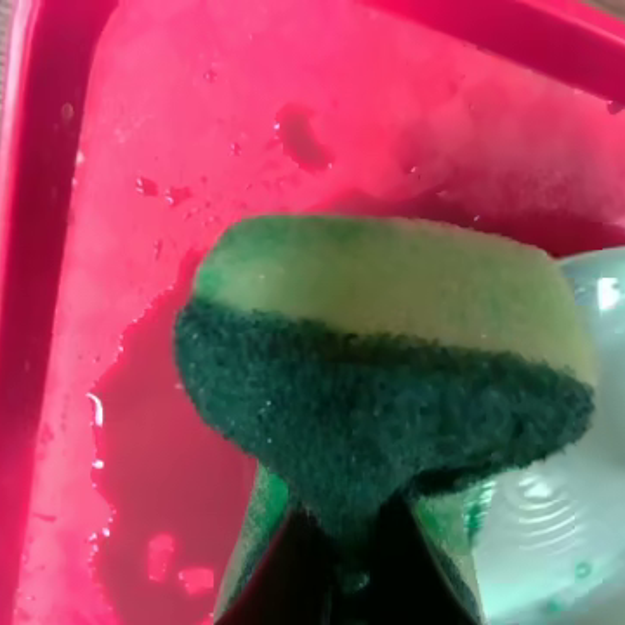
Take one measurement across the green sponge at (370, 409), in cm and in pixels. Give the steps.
True size ≈ 5.5 cm
Opposite edges: (199, 413), (592, 405)
Size in the image = √((592 - 199)² + (413 - 405)²) = 393 px
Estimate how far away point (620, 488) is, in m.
0.220
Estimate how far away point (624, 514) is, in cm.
22.6
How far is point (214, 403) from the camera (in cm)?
7.5
